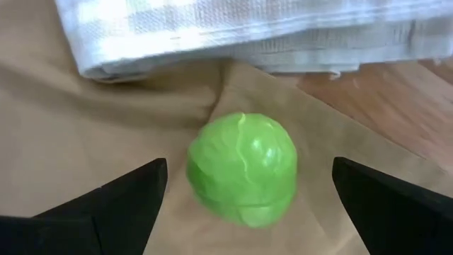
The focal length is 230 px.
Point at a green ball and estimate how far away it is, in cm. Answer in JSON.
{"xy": [243, 159], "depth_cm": 8.7}
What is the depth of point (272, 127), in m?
0.10
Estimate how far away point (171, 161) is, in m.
0.13
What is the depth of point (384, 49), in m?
0.09
